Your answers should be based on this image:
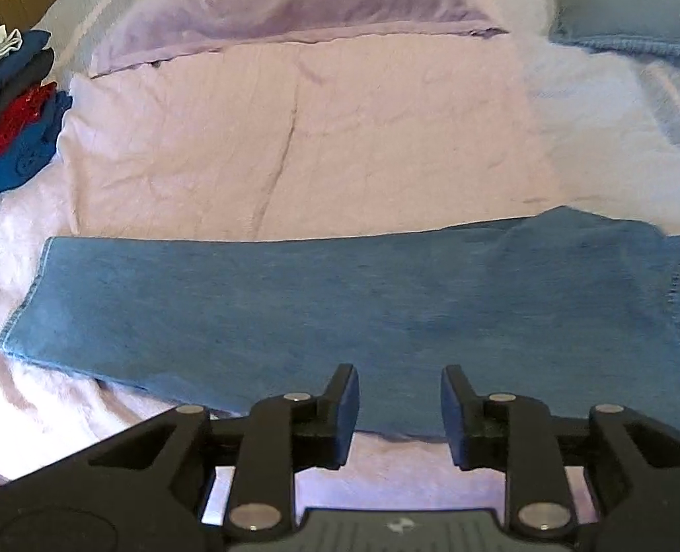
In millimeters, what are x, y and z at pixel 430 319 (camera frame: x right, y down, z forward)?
(85, 42, 457)

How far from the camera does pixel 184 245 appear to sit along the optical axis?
1.754 ft

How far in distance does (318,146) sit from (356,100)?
0.109m

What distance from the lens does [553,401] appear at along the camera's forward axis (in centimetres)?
40.3

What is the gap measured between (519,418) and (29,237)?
27.70 inches

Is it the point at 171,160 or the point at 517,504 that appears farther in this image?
the point at 171,160

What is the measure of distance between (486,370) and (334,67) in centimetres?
55.7

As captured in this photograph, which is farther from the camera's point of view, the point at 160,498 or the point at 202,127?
the point at 202,127

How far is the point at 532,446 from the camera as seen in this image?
0.079 metres

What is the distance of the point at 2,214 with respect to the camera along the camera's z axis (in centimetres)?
63.1

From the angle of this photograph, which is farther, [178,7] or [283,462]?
[178,7]

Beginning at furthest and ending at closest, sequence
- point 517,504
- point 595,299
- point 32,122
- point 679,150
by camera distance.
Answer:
point 32,122 → point 679,150 → point 595,299 → point 517,504

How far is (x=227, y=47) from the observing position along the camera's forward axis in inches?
32.22

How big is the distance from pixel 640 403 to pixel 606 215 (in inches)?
9.40

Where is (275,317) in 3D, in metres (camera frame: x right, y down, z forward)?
(-0.062, 0.040, 0.471)

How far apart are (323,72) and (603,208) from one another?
48.1 centimetres

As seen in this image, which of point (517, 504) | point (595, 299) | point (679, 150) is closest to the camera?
point (517, 504)

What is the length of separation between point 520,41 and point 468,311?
565 millimetres

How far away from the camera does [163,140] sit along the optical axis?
0.696 metres

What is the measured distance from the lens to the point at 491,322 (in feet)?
1.486

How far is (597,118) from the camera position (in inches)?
24.88

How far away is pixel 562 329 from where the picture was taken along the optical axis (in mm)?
436

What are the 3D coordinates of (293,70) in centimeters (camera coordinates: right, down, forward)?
(-8.3, -33.7, 76.1)
